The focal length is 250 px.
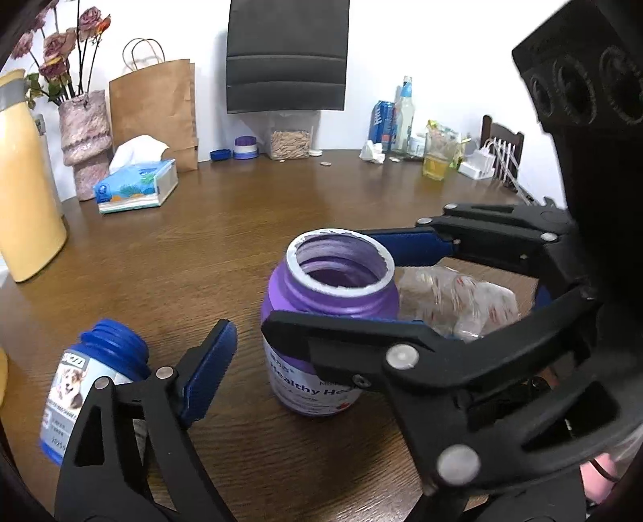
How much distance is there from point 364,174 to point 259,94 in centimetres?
27.7

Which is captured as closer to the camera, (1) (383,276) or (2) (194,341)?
(1) (383,276)

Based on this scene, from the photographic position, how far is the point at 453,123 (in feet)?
2.523

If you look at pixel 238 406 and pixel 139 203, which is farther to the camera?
pixel 139 203

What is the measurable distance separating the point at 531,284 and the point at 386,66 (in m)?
0.697

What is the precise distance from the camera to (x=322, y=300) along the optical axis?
0.082 meters

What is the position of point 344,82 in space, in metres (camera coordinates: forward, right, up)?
(0.440, 0.054, 0.375)

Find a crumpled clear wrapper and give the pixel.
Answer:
(454,297)

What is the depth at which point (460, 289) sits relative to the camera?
13.7 centimetres

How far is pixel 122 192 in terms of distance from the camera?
0.293 m

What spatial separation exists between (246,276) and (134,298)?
0.117 metres

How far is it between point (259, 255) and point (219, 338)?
0.552 feet

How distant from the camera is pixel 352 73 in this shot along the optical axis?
1.828 feet

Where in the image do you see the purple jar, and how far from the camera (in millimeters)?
(331,305), 82 millimeters

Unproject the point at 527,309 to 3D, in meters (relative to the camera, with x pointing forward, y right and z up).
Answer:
(0.208, 0.240, -0.062)

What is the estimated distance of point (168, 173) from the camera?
0.354 meters

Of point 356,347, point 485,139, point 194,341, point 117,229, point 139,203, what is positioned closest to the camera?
point 356,347

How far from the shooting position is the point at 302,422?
12.6 centimetres

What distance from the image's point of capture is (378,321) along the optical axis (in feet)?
0.210
